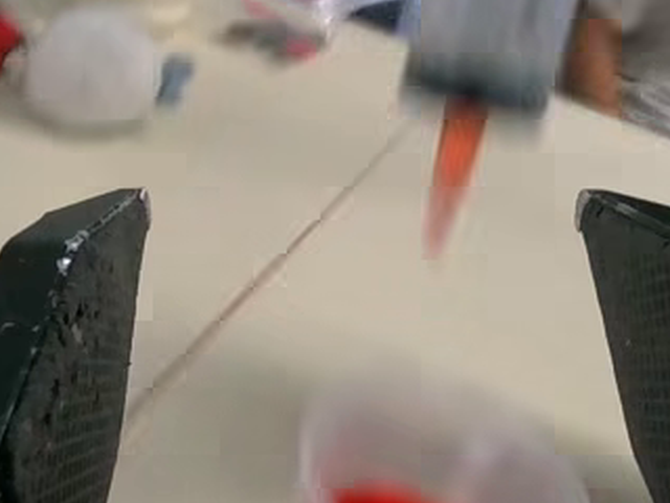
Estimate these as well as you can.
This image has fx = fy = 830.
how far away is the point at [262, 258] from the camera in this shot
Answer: 431 millimetres
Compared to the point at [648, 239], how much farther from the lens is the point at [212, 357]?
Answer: 273 millimetres
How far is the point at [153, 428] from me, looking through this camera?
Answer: 318 millimetres
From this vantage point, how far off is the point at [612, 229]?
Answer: 96 millimetres
